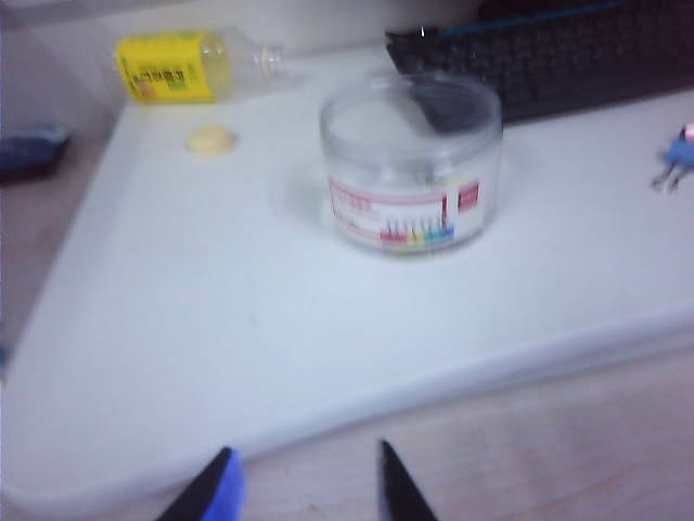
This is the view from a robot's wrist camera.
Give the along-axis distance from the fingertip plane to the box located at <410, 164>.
~16.7cm
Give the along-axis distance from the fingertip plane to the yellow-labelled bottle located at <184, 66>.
~41.3cm
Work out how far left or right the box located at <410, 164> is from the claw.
3.4cm to the right
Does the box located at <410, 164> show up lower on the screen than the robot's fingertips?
no
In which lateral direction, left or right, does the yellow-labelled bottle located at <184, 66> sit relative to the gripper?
left
